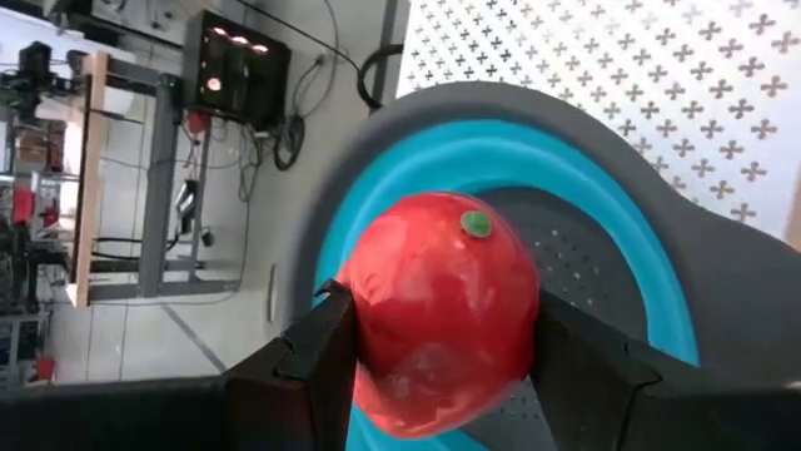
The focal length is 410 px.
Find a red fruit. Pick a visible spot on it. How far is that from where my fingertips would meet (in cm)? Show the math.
Where the fingertips would meet: pixel (441, 300), depth ≈ 11.0 cm
Red fruit: pixel (441, 277), depth ≈ 8.4 cm
Ahead = object depth - fingertip depth = 8.4 - 11.0 = -2.6 cm
Right of the fingertips ≈ -0.2 cm
Down from the fingertips ≈ -0.9 cm
Distance = √(ahead² + right² + down²) = √((-2.6)² + (-0.2)² + (-0.9)²) = 2.8 cm
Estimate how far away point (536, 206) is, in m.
0.201
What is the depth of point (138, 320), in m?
4.107
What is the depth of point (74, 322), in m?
4.630
